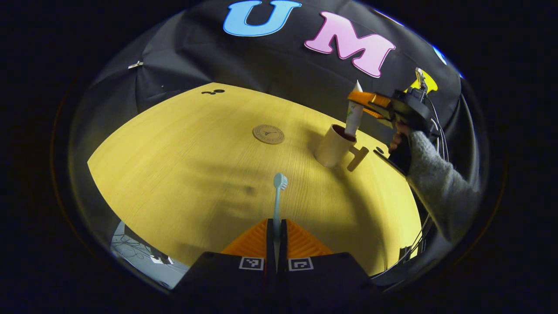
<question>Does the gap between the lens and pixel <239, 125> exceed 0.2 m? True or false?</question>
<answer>True</answer>
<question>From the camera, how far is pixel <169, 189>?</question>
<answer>0.184 m</answer>
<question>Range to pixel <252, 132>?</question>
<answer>0.371 m</answer>
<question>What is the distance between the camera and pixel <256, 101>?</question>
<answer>0.536 m</answer>
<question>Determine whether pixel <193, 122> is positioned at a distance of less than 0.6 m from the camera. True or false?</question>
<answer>True</answer>
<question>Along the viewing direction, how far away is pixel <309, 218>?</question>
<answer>0.234 m</answer>
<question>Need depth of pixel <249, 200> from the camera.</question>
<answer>0.227 m</answer>
